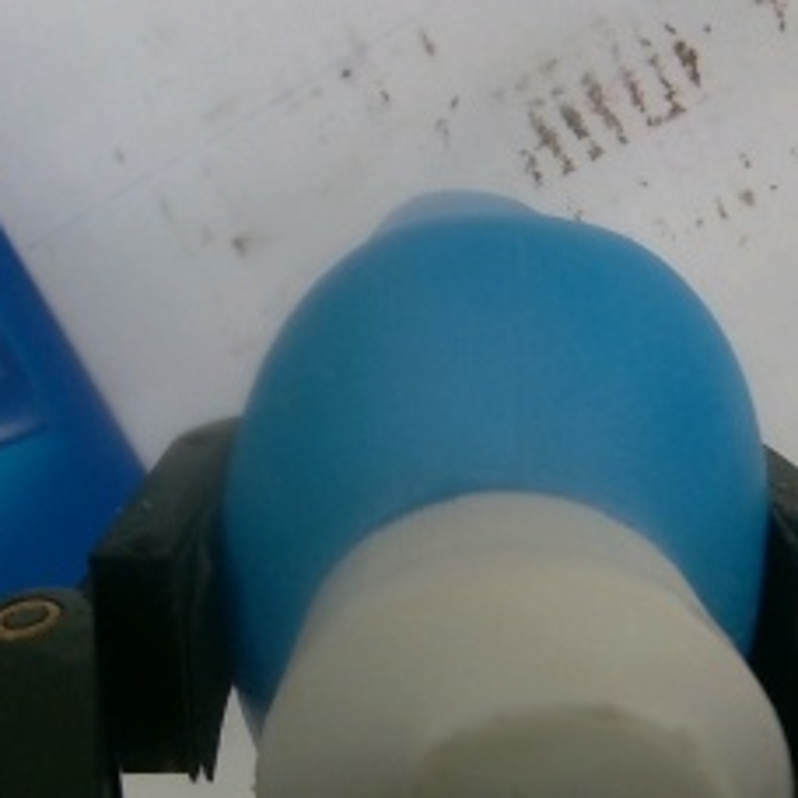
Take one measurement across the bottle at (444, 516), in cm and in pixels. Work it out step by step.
Actual size ≈ 6.2 cm
Edges: (225, 516), (768, 516)
Size in pixels = 768 - 225 = 543 px
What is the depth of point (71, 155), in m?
0.296
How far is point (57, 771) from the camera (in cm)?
5.4
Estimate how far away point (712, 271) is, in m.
0.290
